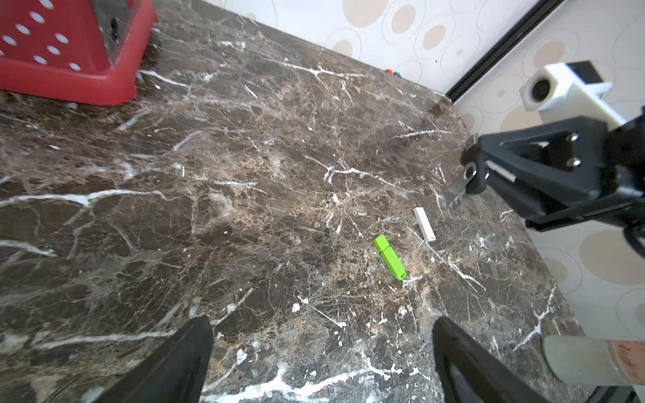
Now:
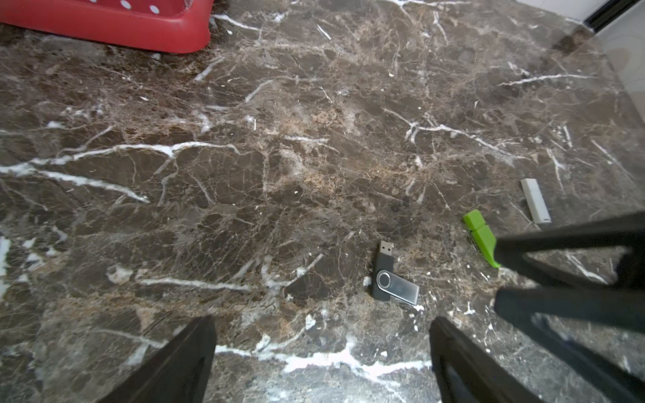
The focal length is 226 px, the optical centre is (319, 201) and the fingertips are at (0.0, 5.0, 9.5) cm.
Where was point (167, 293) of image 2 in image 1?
[75, 354]
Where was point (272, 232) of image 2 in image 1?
[201, 273]
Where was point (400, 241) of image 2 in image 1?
[324, 267]
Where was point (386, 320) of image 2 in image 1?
[314, 341]
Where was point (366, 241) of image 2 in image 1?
[293, 270]
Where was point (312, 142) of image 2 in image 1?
[241, 185]
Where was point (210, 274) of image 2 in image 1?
[130, 325]
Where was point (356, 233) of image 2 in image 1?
[284, 265]
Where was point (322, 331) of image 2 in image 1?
[254, 363]
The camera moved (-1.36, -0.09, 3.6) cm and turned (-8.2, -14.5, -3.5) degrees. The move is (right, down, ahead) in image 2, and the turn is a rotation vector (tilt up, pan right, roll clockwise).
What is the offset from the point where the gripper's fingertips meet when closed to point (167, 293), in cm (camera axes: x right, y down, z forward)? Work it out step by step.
In image 1: (75, 354)
Lens distortion: small, but non-square pixels can throw off triangulation
Estimated depth ≈ 17.3 cm
Right of the camera ≈ -11.7 cm
Down from the camera ≈ 6.6 cm
Offset = (right, down, depth) - fingertips = (-11.7, 6.6, 17.3) - (0.0, 5.0, 9.5) = (-11.7, 1.6, 7.8) cm
Is that point where the fingertips would close? no
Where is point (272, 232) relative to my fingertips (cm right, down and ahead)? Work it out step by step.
In image 1: (201, 273)
Lens distortion: small
Corrected for the turn = (201, 273) rotated by (8.2, 14.5, 3.5) degrees = (266, 229)
Disparity in x = 266 - 272 = -6 px, too small to triangulate
Estimated depth ≈ 20.5 cm
Right of the camera ≈ -4.3 cm
Down from the camera ≈ 2.6 cm
Offset = (right, down, depth) - fingertips = (-4.3, 2.6, 20.5) - (0.0, 5.0, 9.5) = (-4.3, -2.4, 11.0) cm
Is that point where the fingertips would close? no
